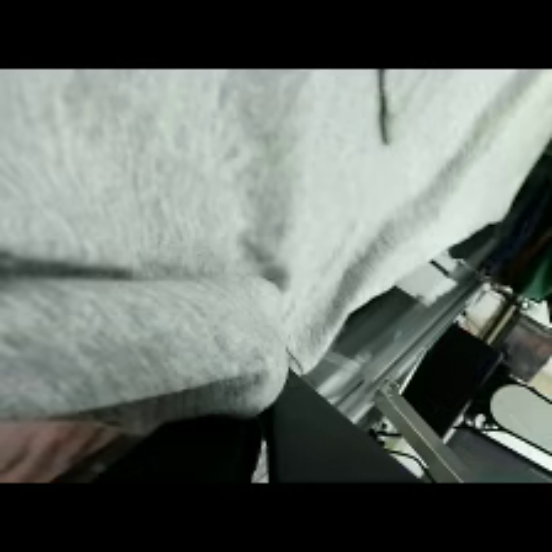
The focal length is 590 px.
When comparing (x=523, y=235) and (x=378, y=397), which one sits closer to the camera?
(x=378, y=397)

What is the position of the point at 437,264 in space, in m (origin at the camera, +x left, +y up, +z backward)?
(-0.173, 0.020, -0.571)

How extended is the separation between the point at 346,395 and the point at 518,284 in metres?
0.469

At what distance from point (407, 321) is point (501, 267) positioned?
0.398 meters

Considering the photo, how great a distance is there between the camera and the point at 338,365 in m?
0.440

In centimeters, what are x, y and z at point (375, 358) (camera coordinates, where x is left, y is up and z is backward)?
(-11.0, -6.8, -54.9)

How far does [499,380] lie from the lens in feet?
2.251

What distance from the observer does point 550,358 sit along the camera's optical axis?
263.5 centimetres

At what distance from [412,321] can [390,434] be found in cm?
26.9

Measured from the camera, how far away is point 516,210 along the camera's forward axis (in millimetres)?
797

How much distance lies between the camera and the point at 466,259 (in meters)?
0.679

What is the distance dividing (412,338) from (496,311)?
263.2 cm

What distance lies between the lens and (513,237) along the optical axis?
83.5cm

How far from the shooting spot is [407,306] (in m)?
0.541

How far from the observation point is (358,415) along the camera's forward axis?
1.821 ft

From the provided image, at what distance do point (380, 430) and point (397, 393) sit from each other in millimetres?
199

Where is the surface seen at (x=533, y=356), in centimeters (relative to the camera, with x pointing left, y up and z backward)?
(-126.1, -32.2, -270.2)

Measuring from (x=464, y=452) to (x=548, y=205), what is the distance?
2.872 feet

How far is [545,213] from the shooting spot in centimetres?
80.2

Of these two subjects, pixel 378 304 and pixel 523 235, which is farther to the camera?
pixel 523 235
